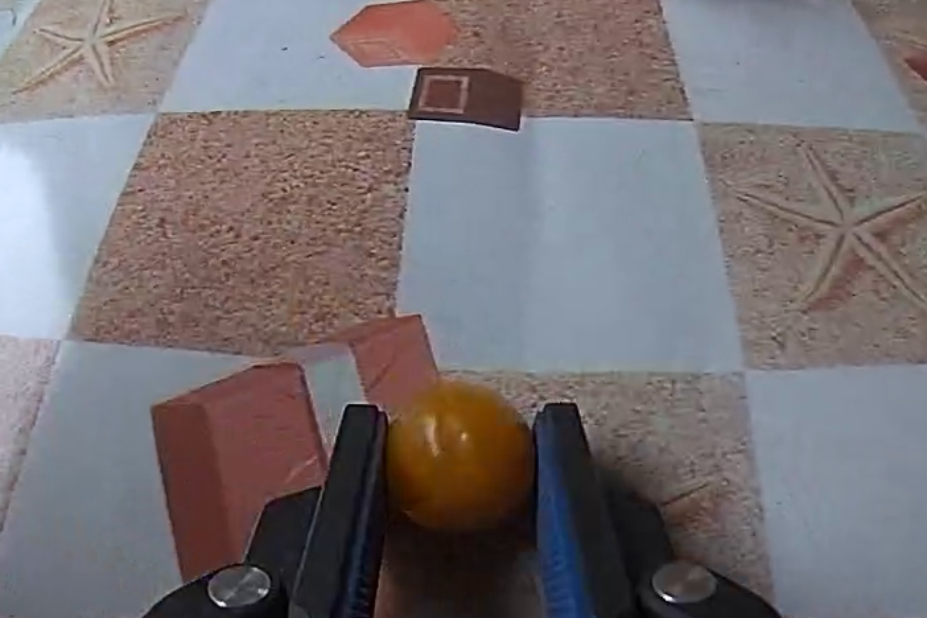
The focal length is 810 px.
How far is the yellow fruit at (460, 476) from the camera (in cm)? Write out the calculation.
True size ~ 2.1 cm
Endpoints: (460, 382), (460, 531)
Size in the image = 531 - 382 = 149 px
Distance from the camera = focal length * true size / size in the image = 810 * 2.1 / 149 = 11.4 cm
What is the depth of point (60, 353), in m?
0.14
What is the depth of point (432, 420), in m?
0.11
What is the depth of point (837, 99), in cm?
18.6
